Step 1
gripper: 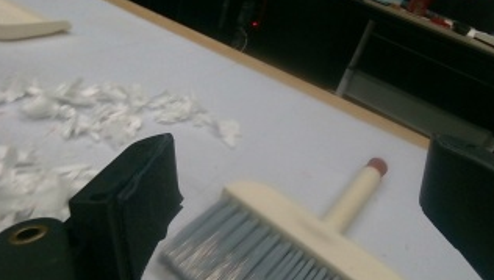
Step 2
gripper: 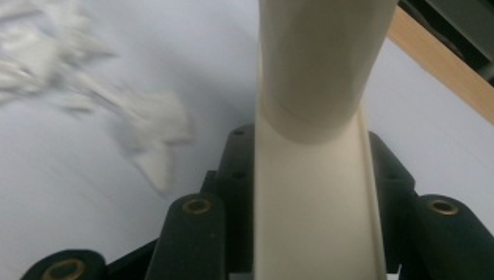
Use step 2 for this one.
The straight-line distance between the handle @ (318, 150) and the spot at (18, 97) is 0.117 metres.
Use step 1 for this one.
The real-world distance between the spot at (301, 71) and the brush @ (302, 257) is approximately 1.752 metres.
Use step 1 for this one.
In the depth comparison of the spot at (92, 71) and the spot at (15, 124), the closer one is the spot at (15, 124).
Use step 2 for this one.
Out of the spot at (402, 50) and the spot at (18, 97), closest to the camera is the spot at (18, 97).
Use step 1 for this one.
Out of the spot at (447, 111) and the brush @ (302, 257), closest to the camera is the brush @ (302, 257).
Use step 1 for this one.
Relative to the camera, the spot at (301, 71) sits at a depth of 1.912 metres.
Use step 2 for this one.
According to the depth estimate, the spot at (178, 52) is 0.174 metres from the camera.
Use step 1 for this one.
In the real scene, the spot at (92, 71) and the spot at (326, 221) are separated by 0.305 metres, point to point.
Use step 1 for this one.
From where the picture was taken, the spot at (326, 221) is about 0.280 metres away.
